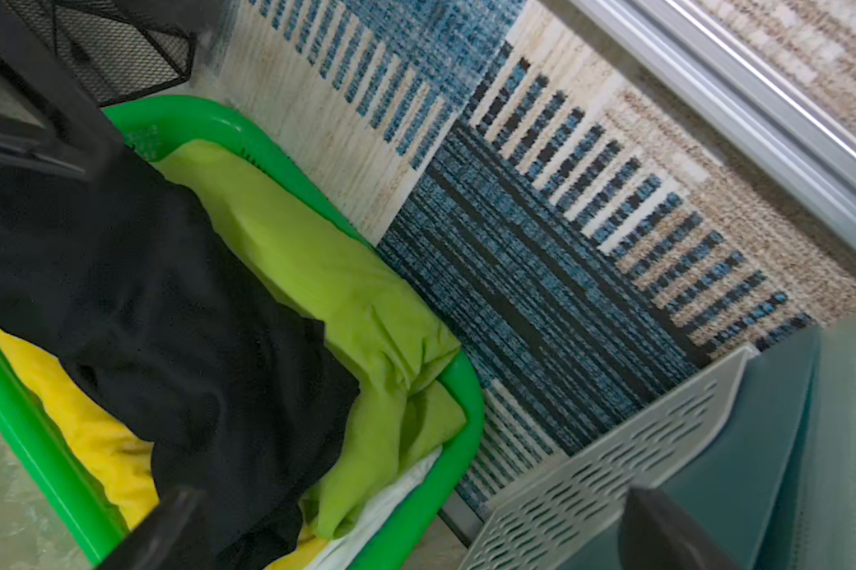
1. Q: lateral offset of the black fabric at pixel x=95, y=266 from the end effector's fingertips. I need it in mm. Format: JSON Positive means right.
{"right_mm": -182}
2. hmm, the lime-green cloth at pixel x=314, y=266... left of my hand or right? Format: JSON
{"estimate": "left"}
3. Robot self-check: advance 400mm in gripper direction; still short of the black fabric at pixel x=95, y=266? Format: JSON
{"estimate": false}
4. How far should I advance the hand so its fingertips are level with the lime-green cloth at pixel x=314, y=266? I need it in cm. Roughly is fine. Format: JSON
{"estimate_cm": 27}
